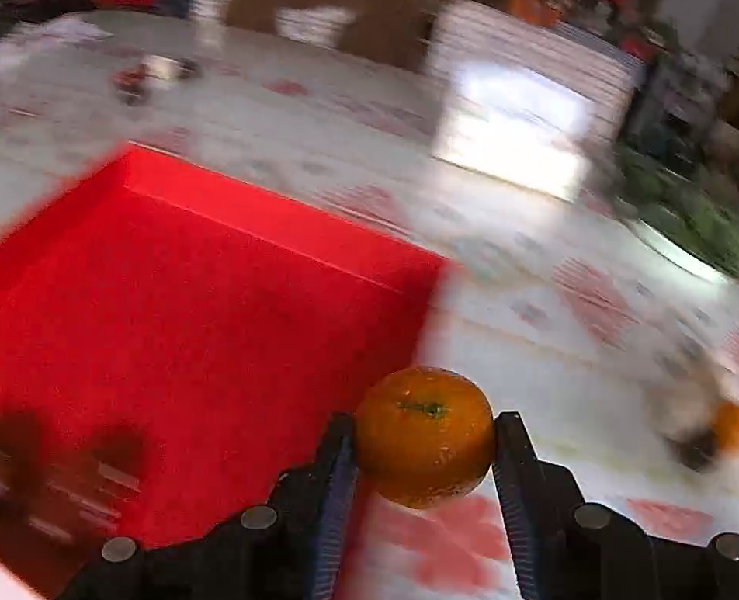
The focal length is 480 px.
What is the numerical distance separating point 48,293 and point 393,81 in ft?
1.75

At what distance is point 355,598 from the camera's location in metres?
0.16

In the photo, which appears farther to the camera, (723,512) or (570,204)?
(570,204)

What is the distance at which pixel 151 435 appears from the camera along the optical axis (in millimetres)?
183

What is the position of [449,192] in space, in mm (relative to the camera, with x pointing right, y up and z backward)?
(69, 93, -403)

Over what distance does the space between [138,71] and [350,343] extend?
1.344ft

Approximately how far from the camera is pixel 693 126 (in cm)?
310.7

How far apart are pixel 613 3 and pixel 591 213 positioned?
9.734 ft

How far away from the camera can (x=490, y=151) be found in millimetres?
425

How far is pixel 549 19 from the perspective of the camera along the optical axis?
7.424ft

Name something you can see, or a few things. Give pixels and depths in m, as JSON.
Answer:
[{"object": "orange mandarin", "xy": [425, 436], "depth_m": 0.104}, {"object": "open red box", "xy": [171, 322], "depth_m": 0.229}]

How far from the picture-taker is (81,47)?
516 mm

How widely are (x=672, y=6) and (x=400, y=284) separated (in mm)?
5091

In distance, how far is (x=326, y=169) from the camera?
15.06 inches

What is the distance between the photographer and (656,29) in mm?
3506

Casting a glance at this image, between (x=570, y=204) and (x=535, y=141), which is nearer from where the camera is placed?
(x=535, y=141)

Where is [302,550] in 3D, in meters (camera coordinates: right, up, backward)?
(-0.012, -0.041, -0.071)
